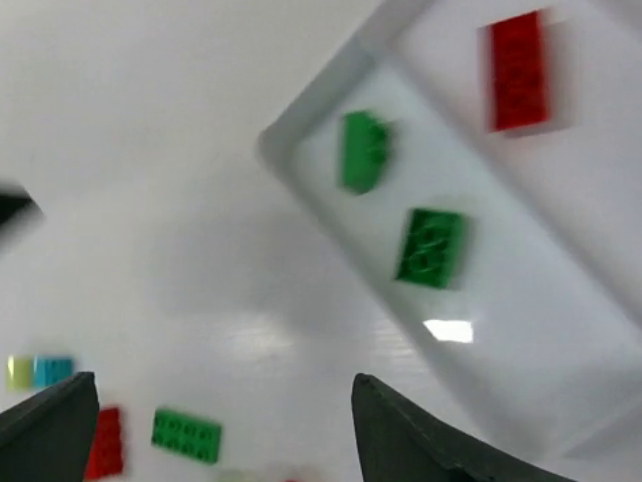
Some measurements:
**Question:** If the photo were a map with north at the top, would the dark green square studded brick at pixel [430, 247] be north of the red oblong studded brick at pixel [516, 70]?
a: yes
b: no
**Answer:** b

**Question:** For a vector drawn from the dark green rounded brick at pixel [365, 149] to the red oblong studded brick at pixel [516, 70] in image coordinates, does its horizontal component point left or right?
a: left
b: right
**Answer:** b

**Question:** In the camera's view, which way, right or left, should the dark green rounded brick at pixel [365, 149] be pushed to move it away from the gripper?
a: right
b: left
**Answer:** a

**Question:** Could a small rightward step, from the camera's view, help line the gripper up with the dark green square studded brick at pixel [430, 247]?
a: yes
b: no
**Answer:** a

**Question:** If I push the red oblong studded brick at pixel [516, 70] from its right side, will it move toward the centre or away from the centre of the photo?
a: away from the centre
b: toward the centre
**Answer:** b

